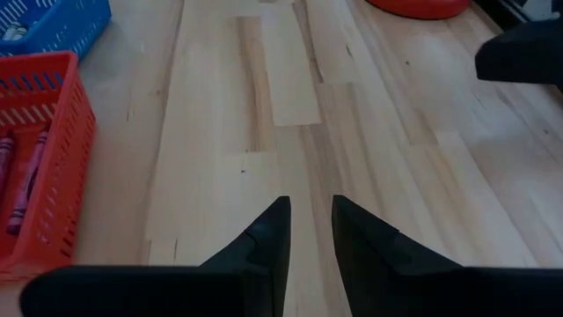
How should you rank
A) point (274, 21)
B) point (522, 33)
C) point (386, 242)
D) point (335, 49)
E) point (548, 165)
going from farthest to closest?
point (274, 21) → point (335, 49) → point (548, 165) → point (522, 33) → point (386, 242)

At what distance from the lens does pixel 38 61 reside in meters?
0.197

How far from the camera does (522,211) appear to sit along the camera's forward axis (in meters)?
0.207

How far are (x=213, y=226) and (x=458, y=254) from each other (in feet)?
0.537

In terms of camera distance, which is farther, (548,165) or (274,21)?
(274,21)

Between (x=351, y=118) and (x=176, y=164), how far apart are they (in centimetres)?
15.2

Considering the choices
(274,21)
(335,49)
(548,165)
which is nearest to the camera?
(548,165)

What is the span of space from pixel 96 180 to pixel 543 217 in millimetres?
327

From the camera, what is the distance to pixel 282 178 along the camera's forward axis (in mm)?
215

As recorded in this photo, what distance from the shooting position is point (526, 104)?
0.895 ft

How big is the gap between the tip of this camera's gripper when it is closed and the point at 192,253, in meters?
0.108

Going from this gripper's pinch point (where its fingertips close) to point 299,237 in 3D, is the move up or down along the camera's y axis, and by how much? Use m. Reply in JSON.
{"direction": "down", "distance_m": 0.033}

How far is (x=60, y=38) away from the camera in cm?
24.2

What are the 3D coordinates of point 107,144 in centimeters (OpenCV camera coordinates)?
(-14.2, -1.2, 22.6)

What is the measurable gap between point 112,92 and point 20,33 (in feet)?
0.441

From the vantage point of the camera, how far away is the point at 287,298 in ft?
0.551

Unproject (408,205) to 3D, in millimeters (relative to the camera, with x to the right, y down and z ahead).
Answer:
(89, 33, 206)

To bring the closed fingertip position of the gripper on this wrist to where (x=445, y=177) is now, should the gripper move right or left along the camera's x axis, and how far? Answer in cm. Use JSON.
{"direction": "right", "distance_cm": 11.4}

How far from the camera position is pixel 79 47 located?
0.270 meters

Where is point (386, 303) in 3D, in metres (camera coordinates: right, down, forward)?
(0.022, 0.031, 0.062)

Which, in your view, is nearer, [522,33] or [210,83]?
[522,33]

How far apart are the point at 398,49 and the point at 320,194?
207mm

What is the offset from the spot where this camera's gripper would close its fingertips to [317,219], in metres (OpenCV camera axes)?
(0.011, 0.023, 0.088)

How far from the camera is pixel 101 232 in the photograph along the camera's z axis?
0.186 meters

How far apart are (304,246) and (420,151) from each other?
0.128 meters

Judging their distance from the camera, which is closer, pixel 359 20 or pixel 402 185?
pixel 402 185

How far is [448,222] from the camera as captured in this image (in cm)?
20.0
